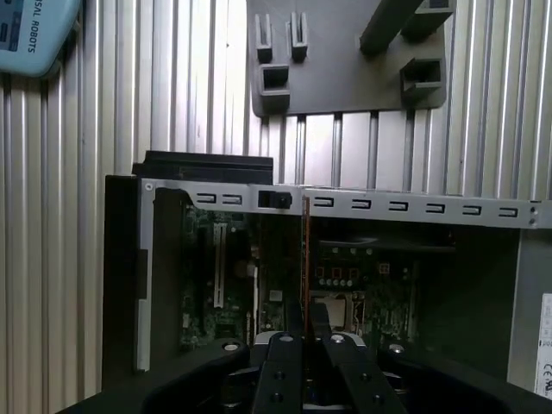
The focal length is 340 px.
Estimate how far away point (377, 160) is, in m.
0.368
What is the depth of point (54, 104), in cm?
36.3
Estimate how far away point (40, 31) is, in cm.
32.6
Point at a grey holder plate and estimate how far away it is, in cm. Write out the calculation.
Position in the image: (336, 79)
Endpoints: (248, 58), (444, 54)
Apparent span = √((444 − 248)² + (58 − 54)²) = 196 px
Physical span ≈ 20.7 cm
Distance from the camera = focal length × physical span / apparent span = 340 × 20.7 / 196 = 35.9 cm
